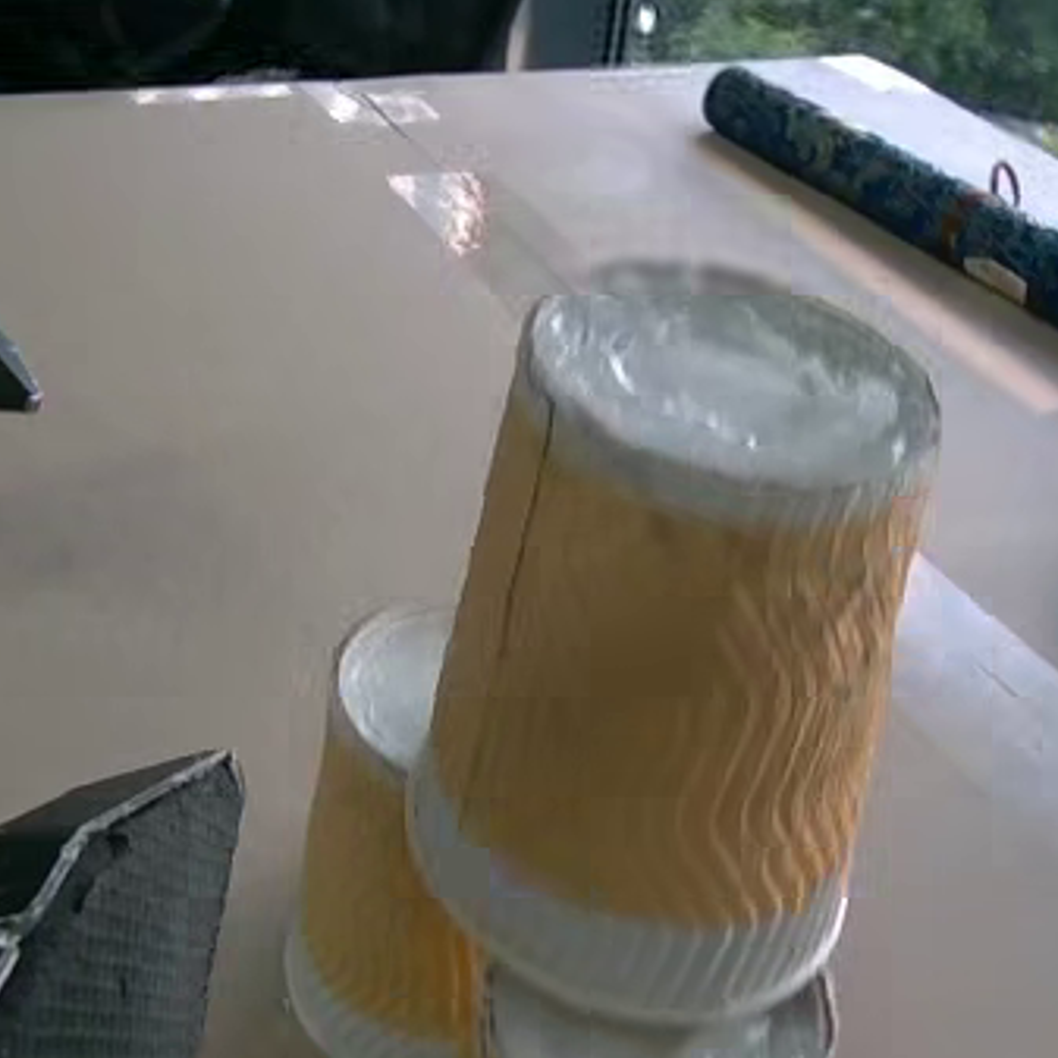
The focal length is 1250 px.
Would a depth camera at this viewpoint give the yellow-orange paper cup at pixel column 378, row 962 a lesser depth reading than the top cup at pixel column 635, row 795? No.
Turn the photo upside down with a half-turn. Is the yellow-orange paper cup at pixel column 378, row 962 then to the right or left of the top cup at pixel column 635, row 795? Right.
Suppose the top cup at pixel column 635, row 795 were placed in the yellow-orange paper cup at pixel column 378, row 962's spot. Would it appear smaller in the camera image than it does now? Yes.
To make the yellow-orange paper cup at pixel column 378, row 962 bump the top cup at pixel column 635, row 795 by a sideways shove, should the shove go rightward or leftward, as the camera sees it? Rightward.
Tearing strips off a print of this image starting at its top, which of the yellow-orange paper cup at pixel column 378, row 962 or the top cup at pixel column 635, row 795 is torn away first? The top cup.
